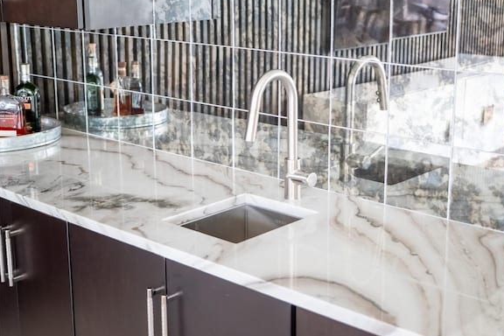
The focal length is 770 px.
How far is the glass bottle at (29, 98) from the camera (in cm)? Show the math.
Edge pixels: (20, 64), (40, 129)
Physical size ≈ 24.2 cm
Size in pixels = √((40 - 20)² + (129 - 64)²) = 68 px
Distance = focal length · physical size / size in pixels = 770 · 24.2 / 68 = 274.0 cm
